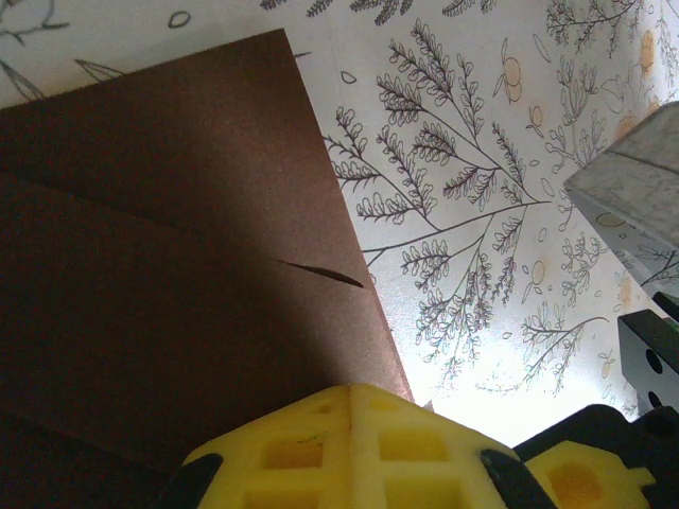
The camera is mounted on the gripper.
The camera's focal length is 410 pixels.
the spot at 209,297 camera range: 0.072 m
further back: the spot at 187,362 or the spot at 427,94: the spot at 427,94
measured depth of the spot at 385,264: 0.102 m
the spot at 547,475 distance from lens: 0.097 m
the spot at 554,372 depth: 0.165 m
